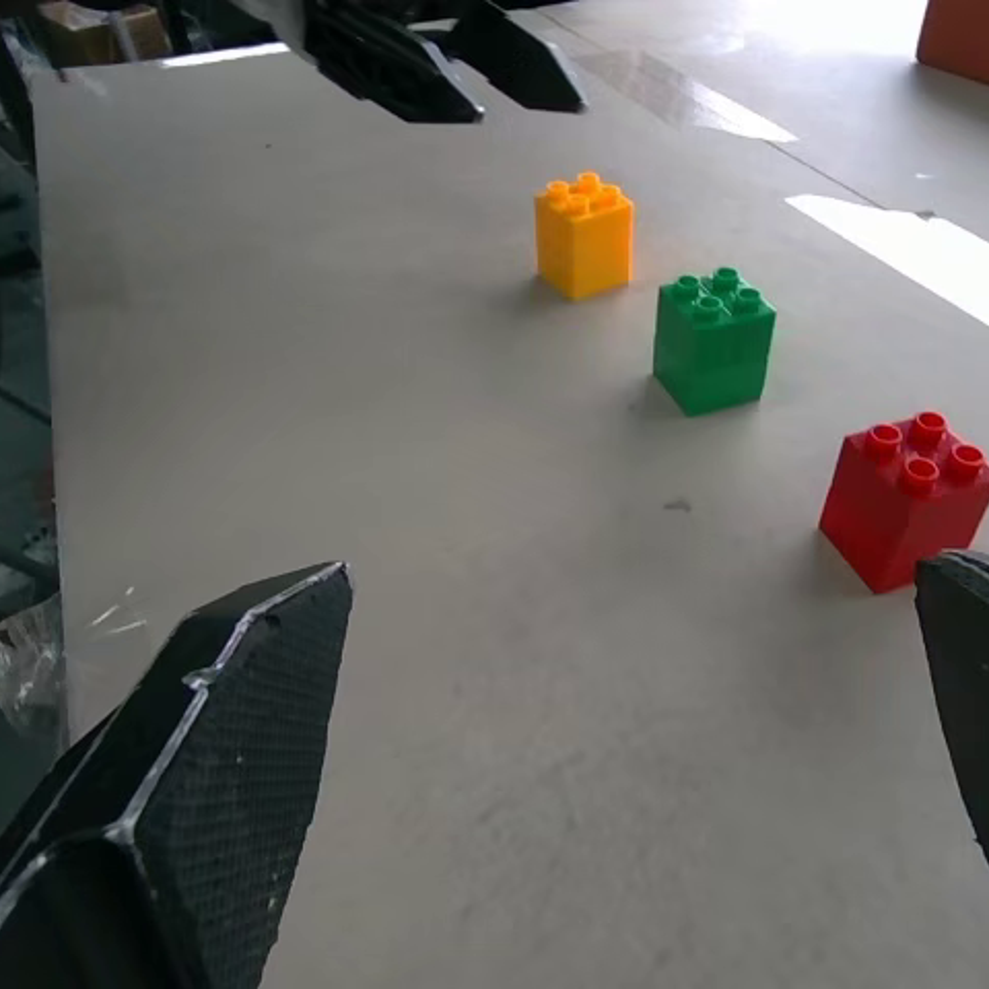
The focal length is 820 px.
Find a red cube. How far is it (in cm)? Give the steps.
Position in the image: (911, 489)
Opposite edges: (837, 549), (963, 443)
Span in the image = sqrt((963 - 837)^2 + (549 - 443)^2) = 165 px
True span: about 4.6 cm
Depth = focal length * true span / span in the image = 820 * 4.6 / 165 = 22.9 cm
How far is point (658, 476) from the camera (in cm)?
26.6
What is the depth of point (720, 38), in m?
0.61
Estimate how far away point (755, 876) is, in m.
0.17
